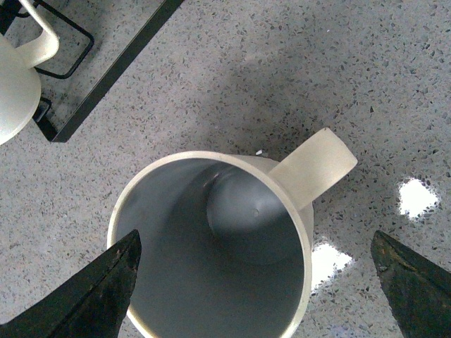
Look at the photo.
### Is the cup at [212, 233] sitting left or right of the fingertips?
Going by the photo, left.

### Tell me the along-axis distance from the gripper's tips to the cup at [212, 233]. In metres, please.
Approx. 0.079 metres.

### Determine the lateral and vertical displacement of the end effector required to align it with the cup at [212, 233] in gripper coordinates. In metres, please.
Move 0.018 metres left and 0.071 metres down.

